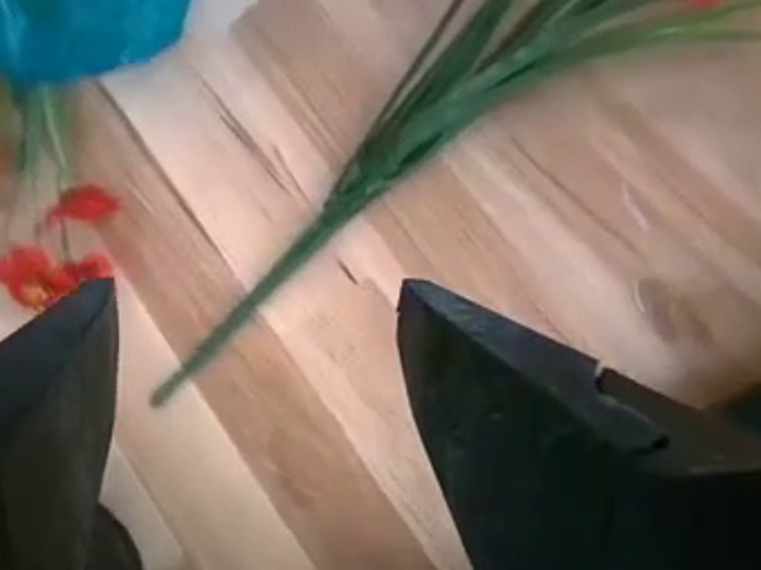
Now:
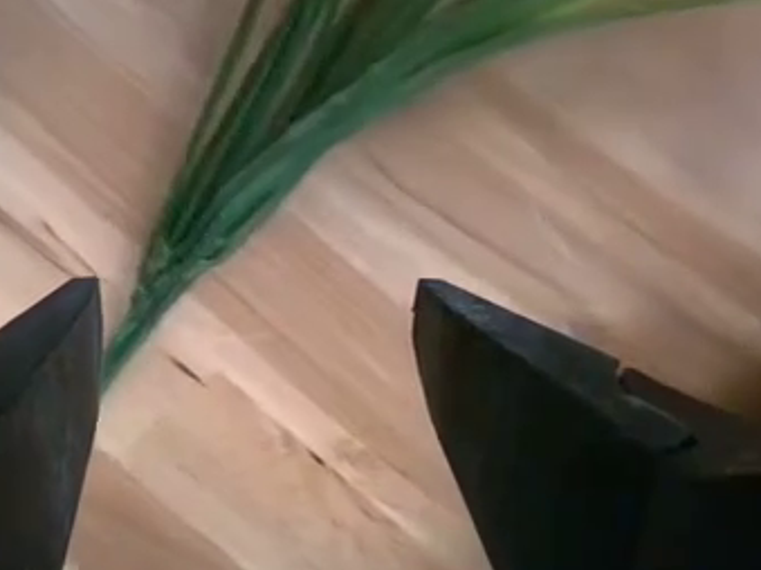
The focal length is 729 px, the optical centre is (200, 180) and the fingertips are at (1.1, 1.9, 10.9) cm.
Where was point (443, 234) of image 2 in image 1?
[555, 197]
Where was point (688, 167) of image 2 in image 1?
[741, 173]
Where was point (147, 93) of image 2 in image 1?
[366, 68]
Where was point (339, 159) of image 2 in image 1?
[488, 133]
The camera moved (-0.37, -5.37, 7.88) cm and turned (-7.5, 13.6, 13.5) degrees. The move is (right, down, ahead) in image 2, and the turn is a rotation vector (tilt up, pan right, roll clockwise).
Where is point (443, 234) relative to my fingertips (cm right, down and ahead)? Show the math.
In image 1: (555, 197)
Lens distortion: small
With the camera's turn undone = (555, 197) rotated by (7.5, -13.6, -13.5) degrees = (348, 46)
Parallax in y = 46 − 234 = -188 px
Pixels from centre = 46 − 180 = -134 px
Depth = (focal length × move down − pixels from centre × move ahead) / parallax = (729 × (-5.37) − (-134) × 7.88) / (-188) = (-3914.73 − (-1055.92)) / (-188) = -2858.81 / (-188) = 15.2 cm
Right of the camera = (x − centre x) × depth / focal length = (443 − 200) × 15.2 / 729 = 5.1 cm
Down from the camera = (y − centre y) × depth / focal length = (234 − 180) × 15.2 / 729 = 1.1 cm
From the fingertips = (right, down, depth) − fingertips = (5.1, 1.1, 15.2) − (1.1, 1.9, 10.9) = (4.0, -0.8, 4.3) cm
Between the fingers? no
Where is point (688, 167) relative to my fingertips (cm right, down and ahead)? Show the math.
In image 1: (741, 173)
Lens distortion: small
With the camera's turn undone = (741, 173) rotated by (7.5, -13.6, -13.5) degrees = (493, -10)
Parallax in x = 493 − 688 = -195 px
Pixels from centre = 493 − 200 = 293 px
Depth = (focal length × move right − pixels from centre × move ahead) / parallax = (729 × (-0.37) − 293 × 7.88) / (-195) = (-269.73 − 2308.84) / (-195) = -2578.57 / (-195) = 13.2 cm
Right of the camera = (x − centre x) × depth / focal length = (688 − 200) × 13.2 / 729 = 8.8 cm
Down from the camera = (y − centre y) × depth / focal length = (167 − 180) × 13.2 / 729 = -0.2 cm
From the fingertips = (right, down, depth) − fingertips = (8.8, -0.2, 13.2) − (1.1, 1.9, 10.9) = (7.7, -2.1, 2.3) cm
Between the fingers? no
